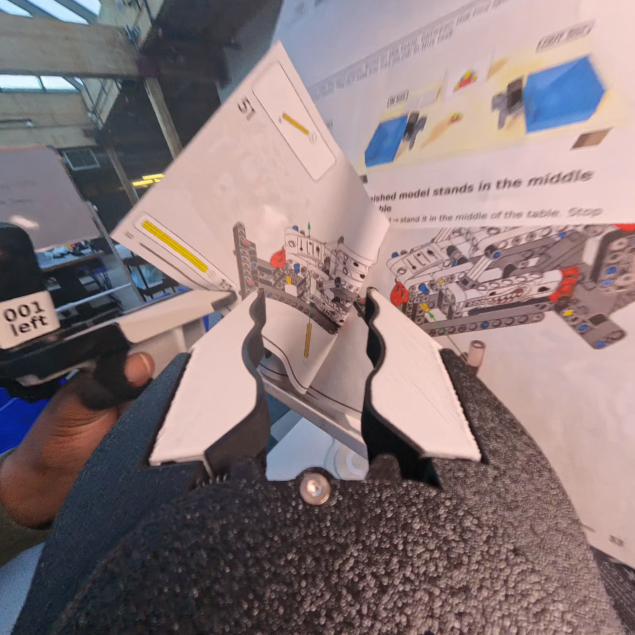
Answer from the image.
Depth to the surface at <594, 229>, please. 4.0 in
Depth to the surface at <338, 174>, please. 6.5 in
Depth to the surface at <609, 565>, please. 6.1 in
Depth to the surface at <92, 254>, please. 92.6 in
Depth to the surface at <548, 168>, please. 4.4 in
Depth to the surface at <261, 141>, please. 5.7 in
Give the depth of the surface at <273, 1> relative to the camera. 138.4 in
